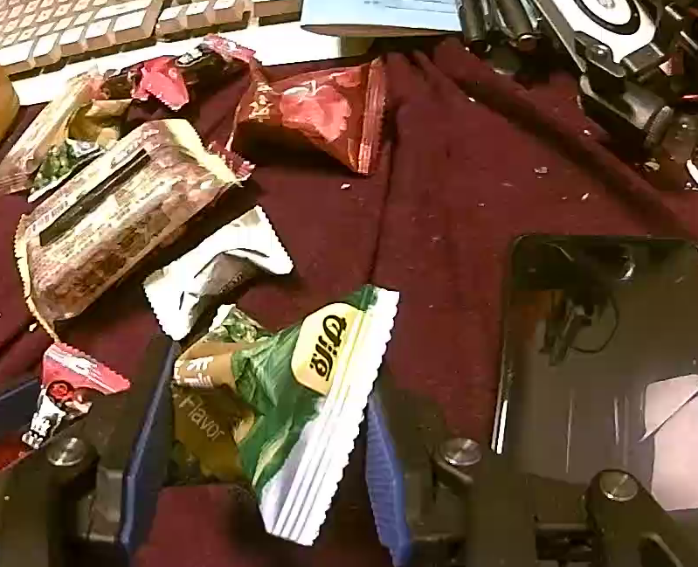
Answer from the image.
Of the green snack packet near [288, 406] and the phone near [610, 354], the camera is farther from the phone.
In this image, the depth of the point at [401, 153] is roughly 21 cm.
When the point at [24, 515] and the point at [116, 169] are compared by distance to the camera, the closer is the point at [24, 515].
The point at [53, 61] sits 30 cm from the camera.
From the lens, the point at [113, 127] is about 25 cm away.
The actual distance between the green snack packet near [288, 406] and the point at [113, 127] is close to 21 cm.
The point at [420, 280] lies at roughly 18 cm from the camera.
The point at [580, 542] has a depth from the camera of 7 cm.
